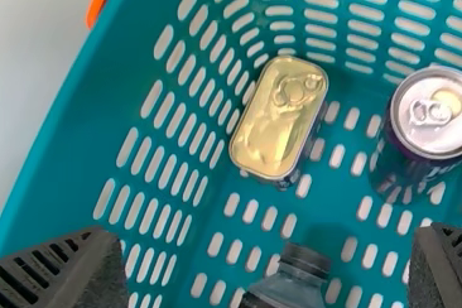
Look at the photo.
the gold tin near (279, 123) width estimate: 5.8 centimeters
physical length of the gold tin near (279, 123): 10.3 centimeters
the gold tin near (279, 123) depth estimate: 39.4 centimeters
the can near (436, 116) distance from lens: 28.1 centimeters
